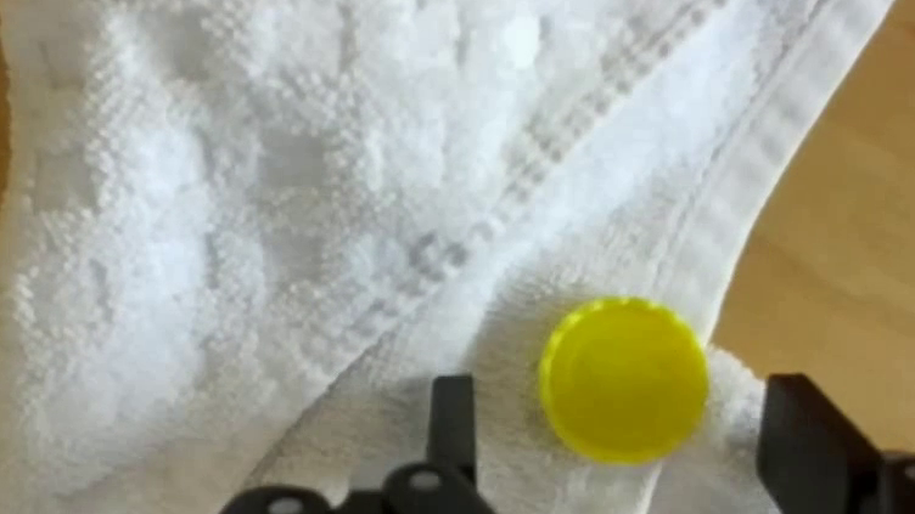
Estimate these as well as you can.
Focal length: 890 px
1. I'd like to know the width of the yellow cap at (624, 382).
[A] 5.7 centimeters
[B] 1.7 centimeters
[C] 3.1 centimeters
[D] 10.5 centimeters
[C]
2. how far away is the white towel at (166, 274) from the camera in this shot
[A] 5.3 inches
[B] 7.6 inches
[A]
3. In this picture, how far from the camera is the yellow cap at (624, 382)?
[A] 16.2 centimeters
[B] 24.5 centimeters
[A]
